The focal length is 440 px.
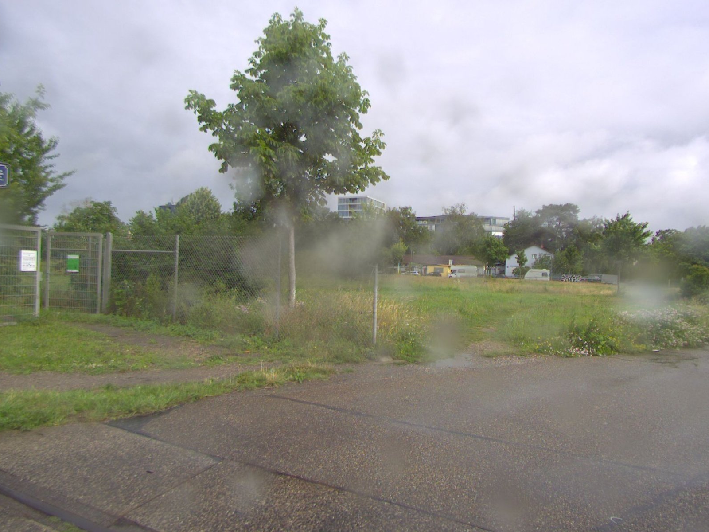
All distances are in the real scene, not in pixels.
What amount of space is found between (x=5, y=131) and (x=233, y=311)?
6.09m

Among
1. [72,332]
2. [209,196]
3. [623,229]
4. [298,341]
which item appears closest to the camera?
[298,341]

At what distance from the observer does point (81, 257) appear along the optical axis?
12.0 m

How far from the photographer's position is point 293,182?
9.84 m

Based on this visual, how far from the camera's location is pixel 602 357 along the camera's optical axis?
8544 millimetres

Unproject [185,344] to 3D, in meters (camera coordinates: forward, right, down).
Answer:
(7.94, -3.13, 1.39)

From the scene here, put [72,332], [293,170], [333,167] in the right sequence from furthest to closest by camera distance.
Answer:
1. [333,167]
2. [293,170]
3. [72,332]

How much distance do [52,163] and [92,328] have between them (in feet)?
61.1

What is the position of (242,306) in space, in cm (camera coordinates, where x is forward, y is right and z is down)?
(932, -243, 83)

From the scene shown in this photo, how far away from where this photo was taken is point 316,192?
10.9 meters

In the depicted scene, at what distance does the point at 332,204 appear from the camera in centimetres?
764

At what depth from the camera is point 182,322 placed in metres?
9.38

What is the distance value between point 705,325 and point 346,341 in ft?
35.9

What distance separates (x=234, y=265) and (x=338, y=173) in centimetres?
348

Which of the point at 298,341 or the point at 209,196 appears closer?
the point at 298,341

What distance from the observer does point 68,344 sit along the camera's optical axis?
7094mm

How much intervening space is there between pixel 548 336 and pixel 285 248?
5572 mm

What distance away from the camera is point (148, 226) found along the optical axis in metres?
11.9

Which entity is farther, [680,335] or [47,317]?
[680,335]

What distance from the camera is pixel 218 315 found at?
8959mm

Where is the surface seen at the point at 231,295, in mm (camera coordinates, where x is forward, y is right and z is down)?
(10148, -2887, 654)

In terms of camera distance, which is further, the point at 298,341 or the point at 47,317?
the point at 47,317

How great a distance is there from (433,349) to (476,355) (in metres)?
0.74
